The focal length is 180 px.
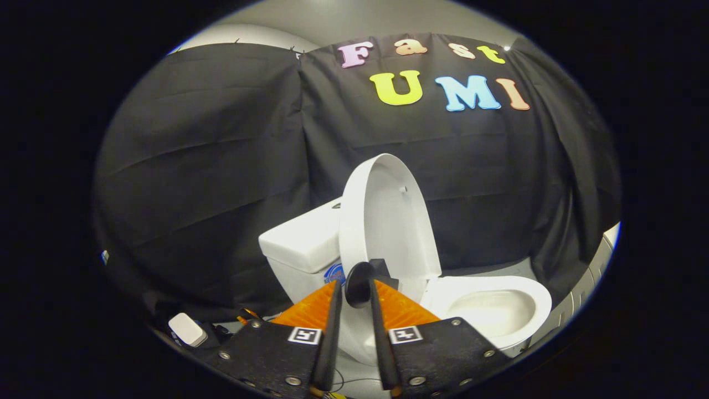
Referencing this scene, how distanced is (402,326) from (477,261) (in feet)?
4.064

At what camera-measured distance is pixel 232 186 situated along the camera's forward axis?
74.4cm

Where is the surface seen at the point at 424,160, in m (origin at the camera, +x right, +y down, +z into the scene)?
(0.367, -0.301, 0.965)

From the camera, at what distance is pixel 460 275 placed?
3.266ft

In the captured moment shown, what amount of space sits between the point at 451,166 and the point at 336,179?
2.257ft

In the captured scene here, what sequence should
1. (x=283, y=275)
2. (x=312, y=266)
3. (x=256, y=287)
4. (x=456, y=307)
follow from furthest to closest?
(x=256, y=287), (x=456, y=307), (x=283, y=275), (x=312, y=266)

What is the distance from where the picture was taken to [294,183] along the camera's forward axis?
1.037 m

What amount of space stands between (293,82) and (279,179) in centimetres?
80.7

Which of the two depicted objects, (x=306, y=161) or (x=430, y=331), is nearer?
(x=430, y=331)

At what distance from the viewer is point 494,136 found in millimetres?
789

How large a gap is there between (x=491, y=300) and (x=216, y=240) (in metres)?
1.149

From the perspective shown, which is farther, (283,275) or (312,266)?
(283,275)

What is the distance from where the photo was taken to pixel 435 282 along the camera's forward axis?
454 millimetres

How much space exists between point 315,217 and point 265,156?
80.3cm

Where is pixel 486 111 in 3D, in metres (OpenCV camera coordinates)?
(0.789, -0.683, 0.763)

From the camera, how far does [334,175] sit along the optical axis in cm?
107.3

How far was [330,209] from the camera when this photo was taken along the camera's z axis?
33.3 centimetres

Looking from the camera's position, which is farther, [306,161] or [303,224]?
[306,161]

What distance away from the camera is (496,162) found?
82.5cm

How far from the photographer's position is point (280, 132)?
91.9 cm

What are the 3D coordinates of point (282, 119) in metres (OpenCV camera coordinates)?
(-0.470, -0.603, 0.910)

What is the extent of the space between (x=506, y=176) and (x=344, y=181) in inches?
39.81

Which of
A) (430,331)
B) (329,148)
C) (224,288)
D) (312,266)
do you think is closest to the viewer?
(430,331)
